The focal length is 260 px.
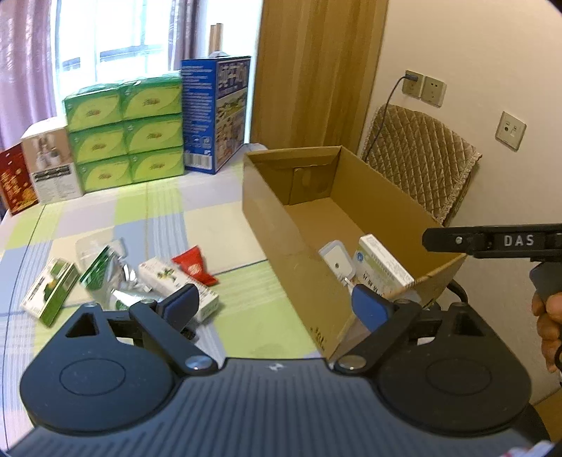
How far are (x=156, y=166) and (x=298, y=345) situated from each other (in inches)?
19.29

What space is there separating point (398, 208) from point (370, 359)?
396 millimetres

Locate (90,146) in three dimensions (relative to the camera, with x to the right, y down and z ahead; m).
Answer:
(-0.404, -0.169, 0.449)

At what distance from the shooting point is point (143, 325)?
7.4 centimetres

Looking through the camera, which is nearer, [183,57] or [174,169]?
[174,169]

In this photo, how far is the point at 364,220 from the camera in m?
0.502

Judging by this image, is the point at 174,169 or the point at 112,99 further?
the point at 174,169

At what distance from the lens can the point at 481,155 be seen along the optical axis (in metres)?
0.567

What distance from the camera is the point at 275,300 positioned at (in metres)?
0.372

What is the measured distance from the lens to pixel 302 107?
2.627 ft

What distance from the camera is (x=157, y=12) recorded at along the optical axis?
42.62 inches

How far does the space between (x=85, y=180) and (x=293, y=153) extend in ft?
1.570

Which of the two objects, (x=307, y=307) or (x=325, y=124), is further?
(x=325, y=124)

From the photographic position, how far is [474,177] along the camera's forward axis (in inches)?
24.81

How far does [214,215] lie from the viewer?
1.662ft

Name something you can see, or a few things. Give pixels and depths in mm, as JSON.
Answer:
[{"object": "cardboard box", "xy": [281, 225], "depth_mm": 340}, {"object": "bench", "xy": [246, 302], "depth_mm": 364}, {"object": "blue carton", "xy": [216, 115], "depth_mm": 536}]

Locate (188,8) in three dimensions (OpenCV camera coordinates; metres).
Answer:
(-0.456, -1.121, 0.963)

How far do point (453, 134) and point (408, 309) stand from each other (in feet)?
2.527
